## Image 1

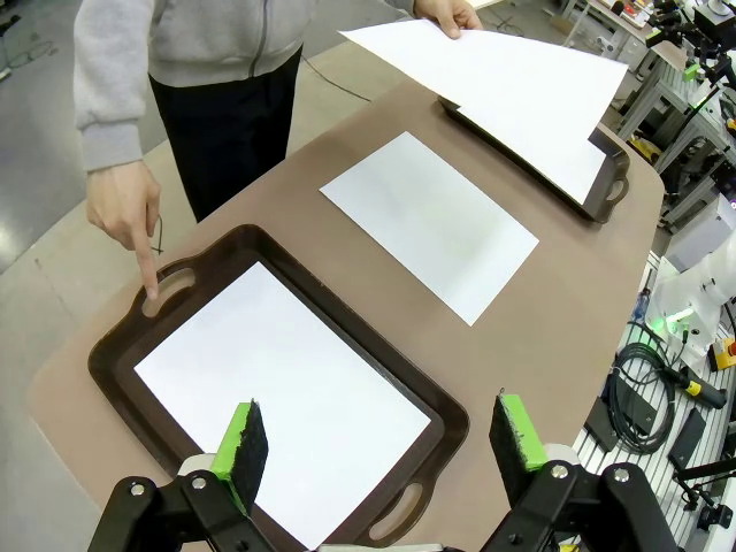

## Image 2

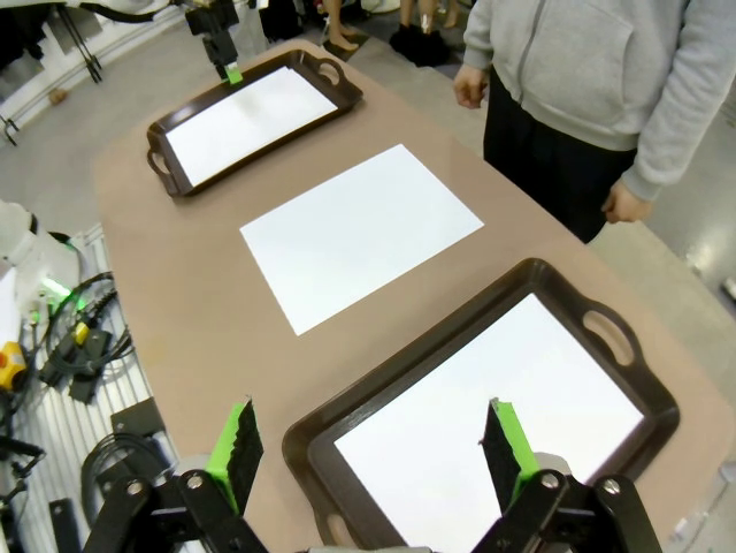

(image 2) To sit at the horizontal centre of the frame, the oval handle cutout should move left.
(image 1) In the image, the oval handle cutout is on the left.
